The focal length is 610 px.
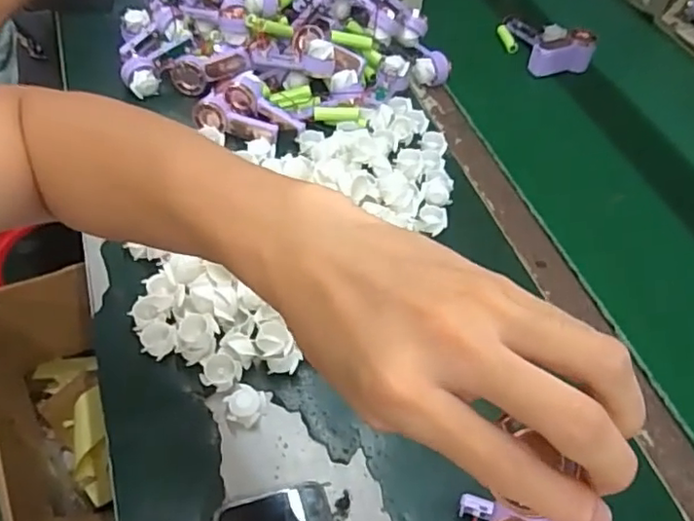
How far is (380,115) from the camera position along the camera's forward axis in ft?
2.232

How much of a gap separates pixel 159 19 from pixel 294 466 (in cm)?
56.6

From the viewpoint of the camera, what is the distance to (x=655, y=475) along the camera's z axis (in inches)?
17.80

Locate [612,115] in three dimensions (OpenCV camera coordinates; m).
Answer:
(0.328, -0.178, 0.756)

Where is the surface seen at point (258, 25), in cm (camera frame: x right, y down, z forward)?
(-10.0, -26.4, 71.2)

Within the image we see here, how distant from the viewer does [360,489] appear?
1.464 ft

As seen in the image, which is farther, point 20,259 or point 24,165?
point 20,259

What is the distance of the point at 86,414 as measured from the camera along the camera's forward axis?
1066 millimetres

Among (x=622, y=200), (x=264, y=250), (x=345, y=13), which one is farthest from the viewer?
(x=345, y=13)

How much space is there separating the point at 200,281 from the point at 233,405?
108mm

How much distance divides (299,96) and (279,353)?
0.344m

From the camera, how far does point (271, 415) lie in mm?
482

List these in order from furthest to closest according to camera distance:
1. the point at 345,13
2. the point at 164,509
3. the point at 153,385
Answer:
the point at 345,13
the point at 153,385
the point at 164,509

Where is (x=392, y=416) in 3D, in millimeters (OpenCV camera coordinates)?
(14, 49, 186)

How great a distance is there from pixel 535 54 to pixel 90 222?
25.73 inches

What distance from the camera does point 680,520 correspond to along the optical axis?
43.4 centimetres

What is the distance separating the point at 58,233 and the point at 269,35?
0.969m

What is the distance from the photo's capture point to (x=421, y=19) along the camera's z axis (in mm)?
757

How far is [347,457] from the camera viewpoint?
18.19 inches

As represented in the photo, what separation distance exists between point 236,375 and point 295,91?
370mm

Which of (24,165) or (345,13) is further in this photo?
(345,13)

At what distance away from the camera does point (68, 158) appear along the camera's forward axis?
31.9 centimetres
